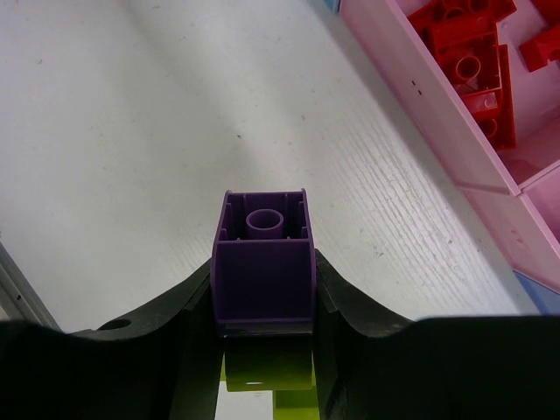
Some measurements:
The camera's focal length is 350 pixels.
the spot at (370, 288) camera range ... 26.1cm
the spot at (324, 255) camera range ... 26.1cm
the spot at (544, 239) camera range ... 17.5cm
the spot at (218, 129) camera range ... 25.5cm
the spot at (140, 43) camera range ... 25.2cm
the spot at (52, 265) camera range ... 28.0cm
